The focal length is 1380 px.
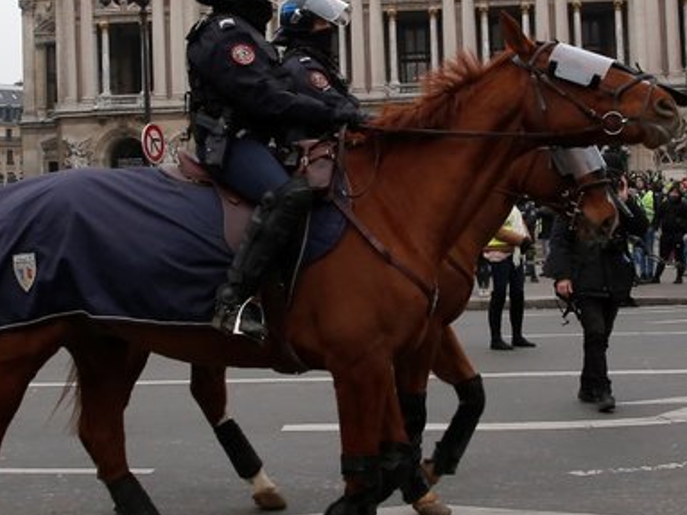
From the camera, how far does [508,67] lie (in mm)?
6142

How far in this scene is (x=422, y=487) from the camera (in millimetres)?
7036

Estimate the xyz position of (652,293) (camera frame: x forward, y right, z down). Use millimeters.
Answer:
(23352, 5164, 582)

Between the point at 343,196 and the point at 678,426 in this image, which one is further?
the point at 678,426

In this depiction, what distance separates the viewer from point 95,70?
220 ft

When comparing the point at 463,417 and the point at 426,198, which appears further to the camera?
the point at 463,417

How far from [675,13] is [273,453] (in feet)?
194

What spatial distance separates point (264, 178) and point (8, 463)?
3.75 metres

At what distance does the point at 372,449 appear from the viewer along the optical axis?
223 inches

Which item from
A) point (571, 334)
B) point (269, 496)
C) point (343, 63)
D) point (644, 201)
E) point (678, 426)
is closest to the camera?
point (269, 496)

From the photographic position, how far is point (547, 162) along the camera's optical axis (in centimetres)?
714

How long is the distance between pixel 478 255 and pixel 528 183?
0.50 meters

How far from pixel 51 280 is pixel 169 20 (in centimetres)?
6162

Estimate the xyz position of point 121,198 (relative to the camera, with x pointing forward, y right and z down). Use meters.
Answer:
(6.02, -0.97, -0.26)

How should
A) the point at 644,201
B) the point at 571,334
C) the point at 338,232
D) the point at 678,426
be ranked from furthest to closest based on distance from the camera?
the point at 644,201
the point at 571,334
the point at 678,426
the point at 338,232

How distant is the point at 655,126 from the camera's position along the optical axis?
19.9 ft

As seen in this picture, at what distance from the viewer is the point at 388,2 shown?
6691cm

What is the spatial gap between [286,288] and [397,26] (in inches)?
2494

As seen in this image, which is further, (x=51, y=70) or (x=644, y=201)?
(x=51, y=70)

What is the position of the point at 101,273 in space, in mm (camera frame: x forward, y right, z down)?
(5957, -1045, 67)

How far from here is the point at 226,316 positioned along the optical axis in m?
5.73

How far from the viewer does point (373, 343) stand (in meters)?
5.68

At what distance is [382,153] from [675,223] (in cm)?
2001
